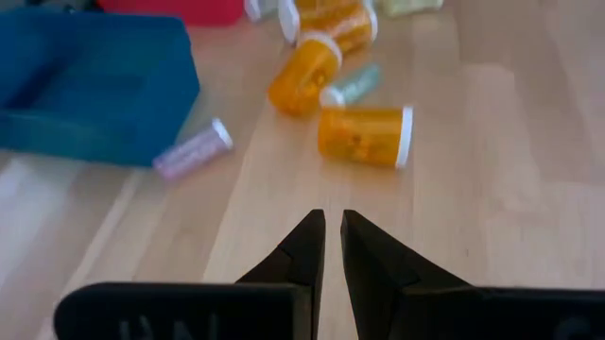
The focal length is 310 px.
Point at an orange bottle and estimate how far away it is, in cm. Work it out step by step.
Location: (364, 133)
Endpoints: (319, 137), (411, 137)
Size in pixels = 411 - 319 = 92 px
True size ≈ 7.0 cm
Depth = focal length × true size / size in pixels = 310 × 7.0 / 92 = 23.6 cm
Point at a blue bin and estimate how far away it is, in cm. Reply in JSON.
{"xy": [99, 83], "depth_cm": 32.3}
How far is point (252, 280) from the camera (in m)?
0.060
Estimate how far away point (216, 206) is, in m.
0.239
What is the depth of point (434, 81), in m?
0.298
